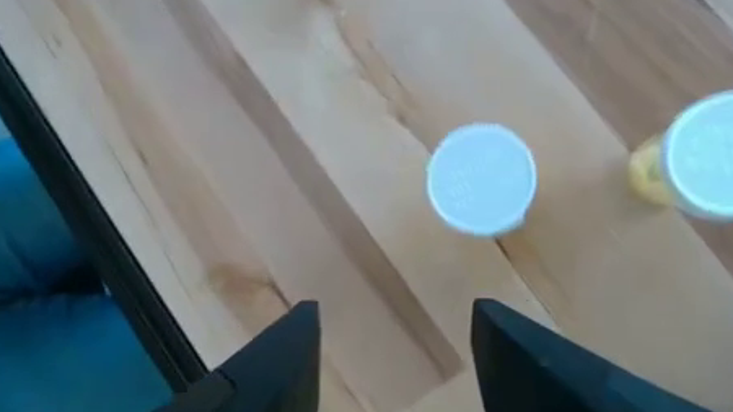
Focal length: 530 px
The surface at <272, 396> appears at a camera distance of 6.5cm.
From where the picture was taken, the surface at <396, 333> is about 20.1cm away.
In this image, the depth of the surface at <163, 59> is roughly 22.7cm.
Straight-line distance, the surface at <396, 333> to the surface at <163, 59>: 15.2cm.
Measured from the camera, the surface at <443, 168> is 13.1cm away.
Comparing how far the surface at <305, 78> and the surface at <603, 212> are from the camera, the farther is the surface at <305, 78>.
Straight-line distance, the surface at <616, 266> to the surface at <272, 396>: 15.1cm.
